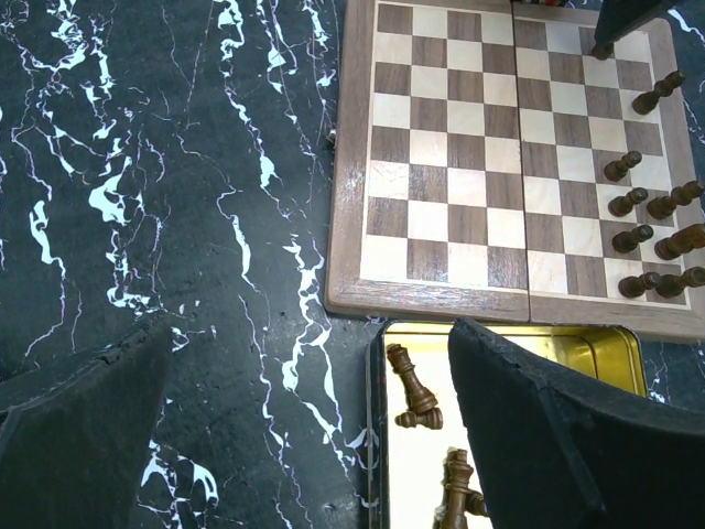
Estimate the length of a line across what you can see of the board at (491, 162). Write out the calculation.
Actual span ≈ 28.6 cm
Edge pixels: (336, 149), (694, 179)
Apparent span = √((694 − 336)² + (179 − 149)²) = 359 px
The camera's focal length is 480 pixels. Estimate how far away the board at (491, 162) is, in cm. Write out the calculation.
Distance = focal length × actual span / apparent span = 480 × 28.6 / 359 = 38.2 cm
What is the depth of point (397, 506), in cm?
31.2
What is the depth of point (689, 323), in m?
0.338
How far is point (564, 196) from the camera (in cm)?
36.1
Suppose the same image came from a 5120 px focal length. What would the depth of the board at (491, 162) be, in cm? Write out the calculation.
Distance = focal length × actual span / apparent span = 5120 × 28.6 / 359 = 407.9 cm
